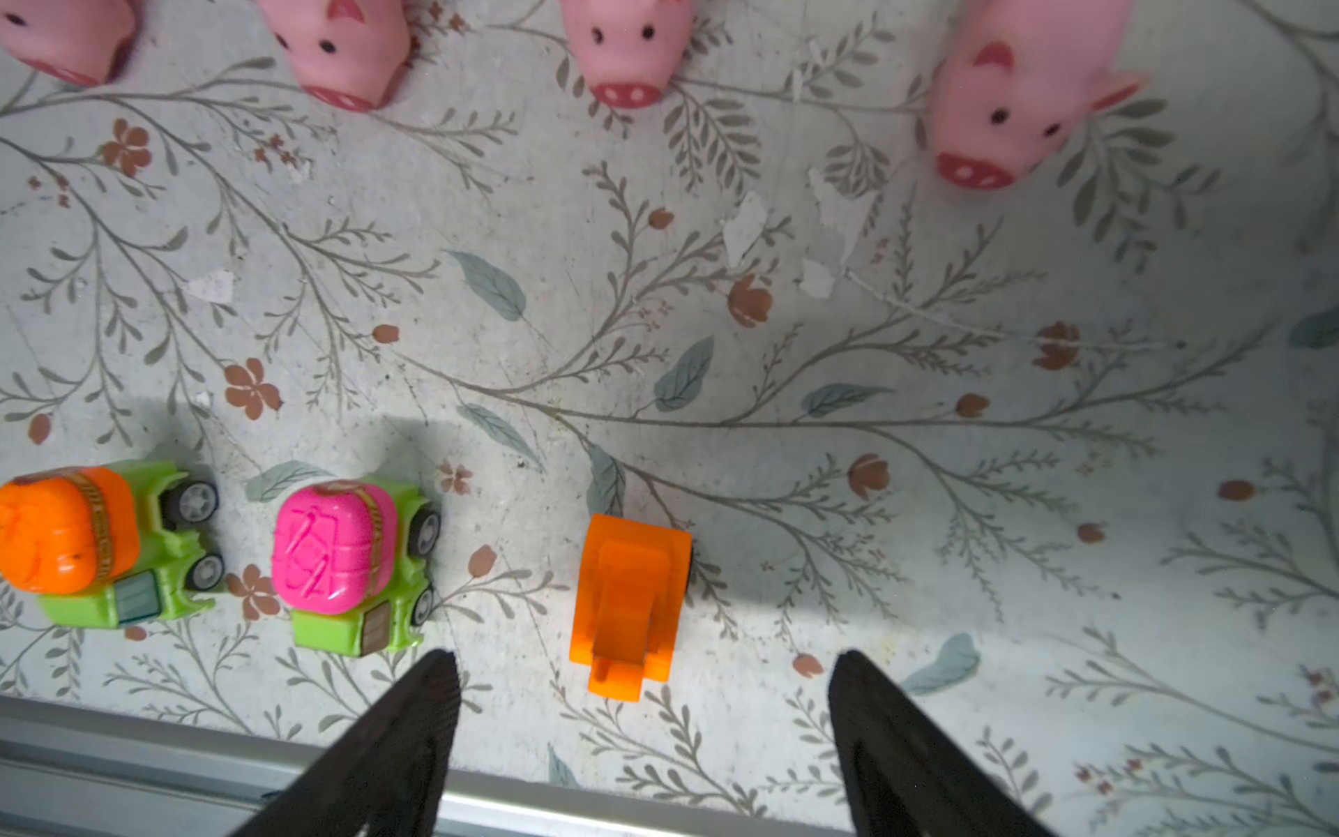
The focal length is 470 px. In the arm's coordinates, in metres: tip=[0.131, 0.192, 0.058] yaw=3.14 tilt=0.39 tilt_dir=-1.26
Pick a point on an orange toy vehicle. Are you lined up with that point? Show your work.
Orange toy vehicle: pixel (634, 559)
Going straight down, the gripper lands at: (648, 631)
Error right in the image ≈ -0.004 m
Error up in the image ≈ 0.014 m
Image right, in the arm's axes = (cos(yaw), sin(yaw)) = (cos(3.14), sin(3.14)) = (-1.000, 0.002)
Image up, in the arm's axes = (-sin(yaw), cos(yaw)) = (-0.002, -1.000)
Move = error right * image right + error up * image up = -0.004 * (-1.000, 0.002) + 0.014 * (-0.002, -1.000) = (0.004, -0.014) m
Target = tip + move = (0.131, 0.192) + (0.004, -0.014) = (0.135, 0.178) m
Length of the move = sqrt(0.004^2 + (-0.014)^2) = 0.015 m
Lined up (within 0.02 m)? 0.015 < 0.02, so yes
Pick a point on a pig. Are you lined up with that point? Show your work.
Pig: pixel (1025, 79)
Going straight down, the gripper lands at: (648, 631)
Error right in the image ≈ 0.077 m
Error up in the image ≈ 0.112 m
Image right, in the arm's axes = (cos(yaw), sin(yaw)) = (cos(3.14), sin(3.14)) = (-1.000, 0.002)
Image up, in the arm's axes = (-sin(yaw), cos(yaw)) = (-0.002, -1.000)
Move = error right * image right + error up * image up = 0.077 * (-1.000, 0.002) + 0.112 * (-0.002, -1.000) = (-0.077, -0.112) m
Target = tip + move = (0.131, 0.192) + (-0.077, -0.112) = (0.054, 0.080) m
Length of the move = sqrt((-0.077)^2 + (-0.112)^2) = 0.136 m
Lined up (within 0.02 m)? 0.136 >= 0.02, so no
